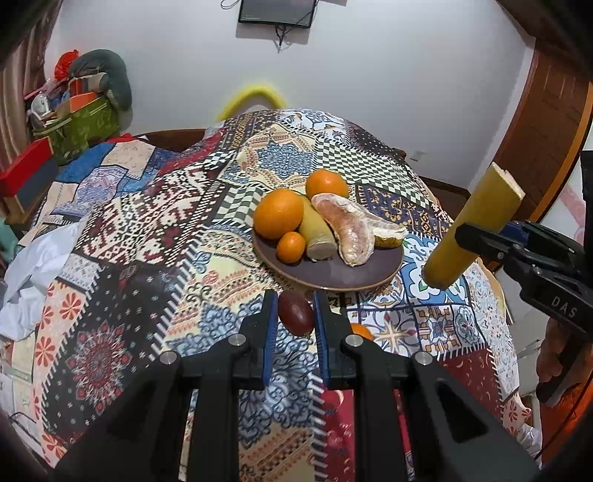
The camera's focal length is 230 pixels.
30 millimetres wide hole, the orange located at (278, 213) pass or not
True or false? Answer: false
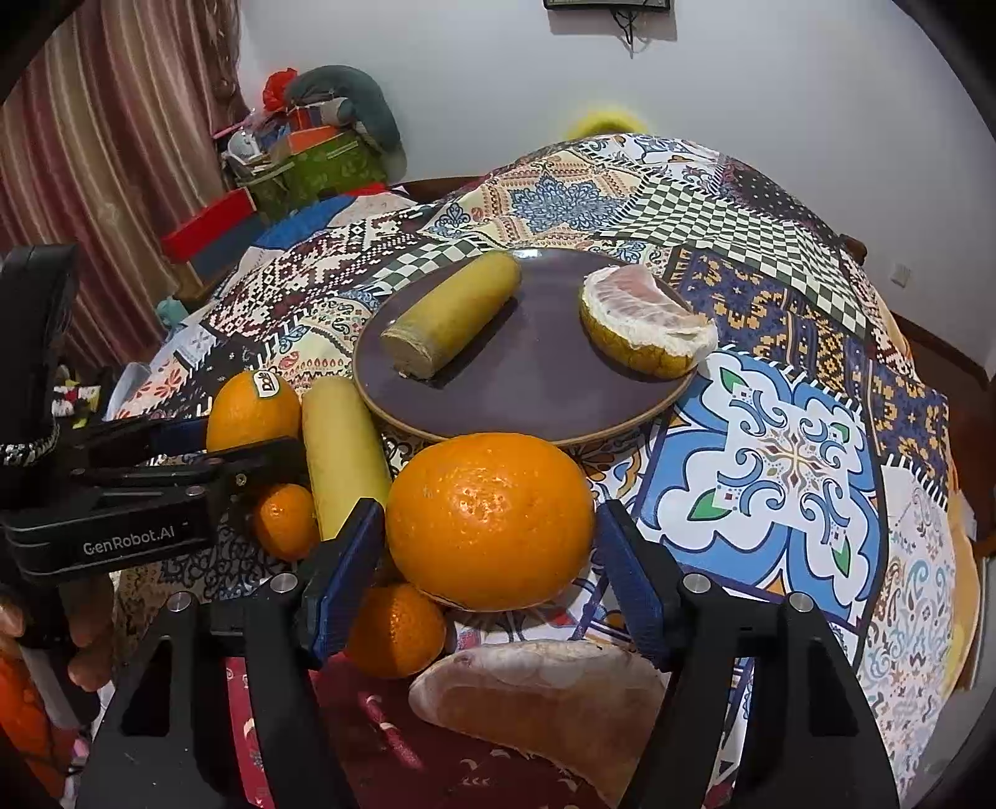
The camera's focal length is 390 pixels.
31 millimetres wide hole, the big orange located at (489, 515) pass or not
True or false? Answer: false
